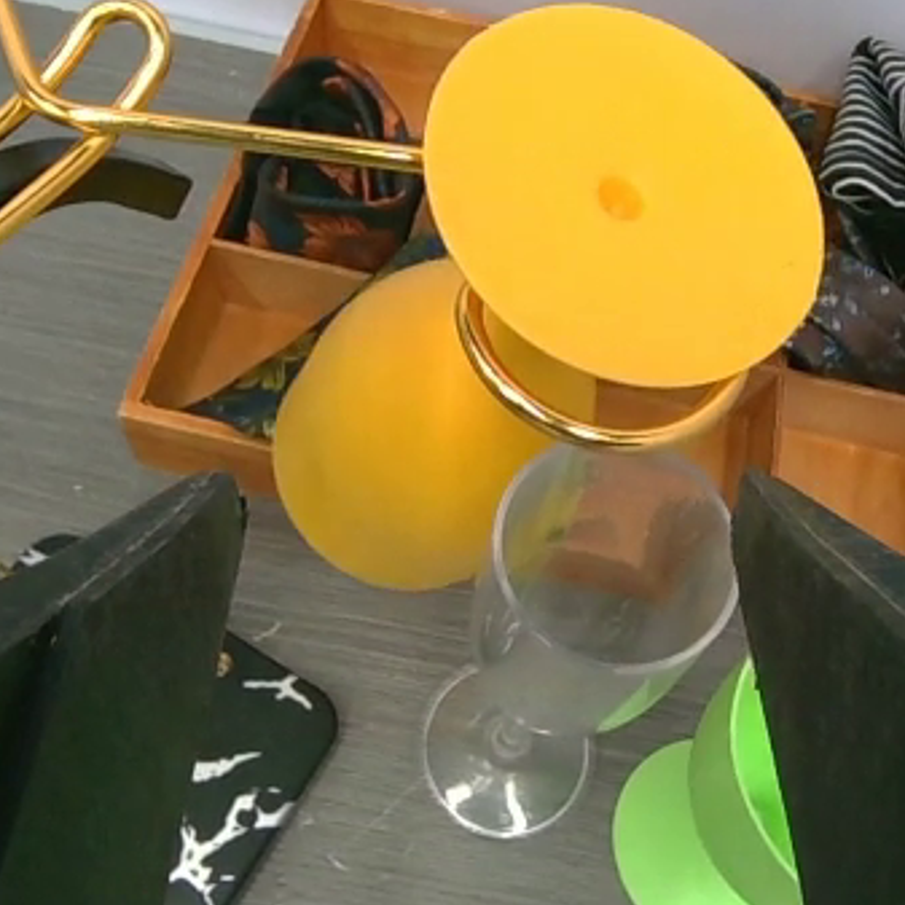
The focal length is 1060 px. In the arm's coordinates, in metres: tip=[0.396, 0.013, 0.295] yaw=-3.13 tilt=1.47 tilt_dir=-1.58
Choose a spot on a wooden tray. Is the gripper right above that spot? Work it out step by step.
Wooden tray: pixel (892, 463)
Spot straight below the gripper: (394, 847)
Gap right in the picture: about 0.215 m
Gap up in the picture: about 0.161 m
Picture right, in the arm's axes = (cos(yaw), sin(yaw)) = (cos(-3.13), sin(-3.13)) = (-1.000, -0.012)
Picture up, in the arm's axes = (-sin(yaw), cos(yaw)) = (0.012, -1.000)
Move = gap right * picture right + gap up * picture up = 0.215 * (-1.000, -0.012) + 0.161 * (0.012, -1.000) = (-0.213, -0.164) m
Goal = tip + move = (0.396, 0.013) + (-0.213, -0.164) = (0.183, -0.151) m
Distance to move = sqrt((-0.213)^2 + (-0.164)^2) = 0.269 m
Lined up (within 0.02 m)? 0.269 >= 0.02, so no
